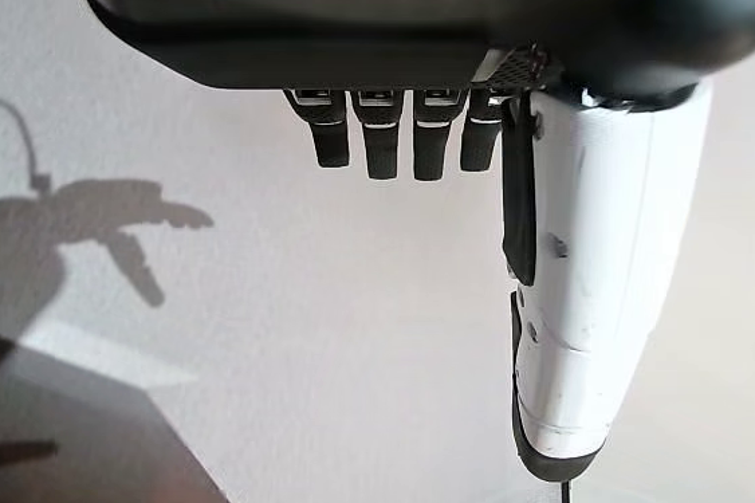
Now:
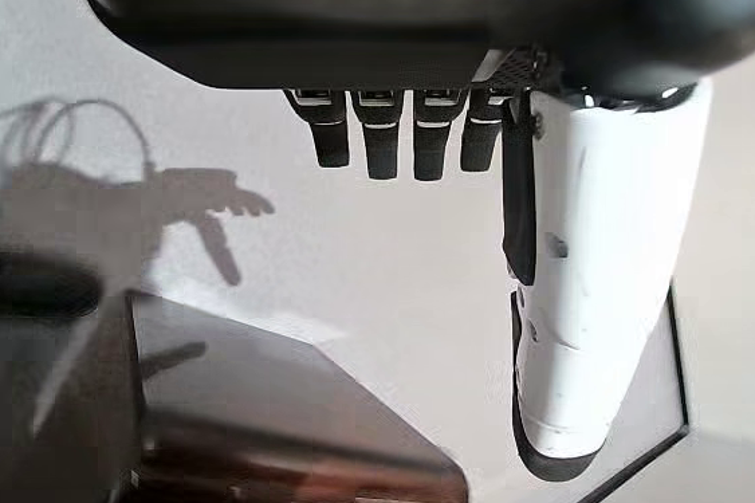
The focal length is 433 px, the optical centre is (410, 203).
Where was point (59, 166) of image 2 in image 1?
out of view
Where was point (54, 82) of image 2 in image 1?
out of view
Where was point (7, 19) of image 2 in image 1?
out of view
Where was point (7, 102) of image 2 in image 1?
out of view
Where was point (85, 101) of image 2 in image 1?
out of view
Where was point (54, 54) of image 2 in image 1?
out of view
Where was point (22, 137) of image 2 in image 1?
out of view
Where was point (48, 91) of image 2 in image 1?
out of view
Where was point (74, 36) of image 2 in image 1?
out of view
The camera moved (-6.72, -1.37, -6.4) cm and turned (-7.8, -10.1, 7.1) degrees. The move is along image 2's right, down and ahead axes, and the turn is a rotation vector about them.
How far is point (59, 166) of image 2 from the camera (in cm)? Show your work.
Match in image 1: out of view, so can't triangulate
Depth ≈ 51.5 cm
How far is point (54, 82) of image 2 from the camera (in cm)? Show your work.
Match in image 1: out of view, so can't triangulate
Depth ≈ 51.6 cm
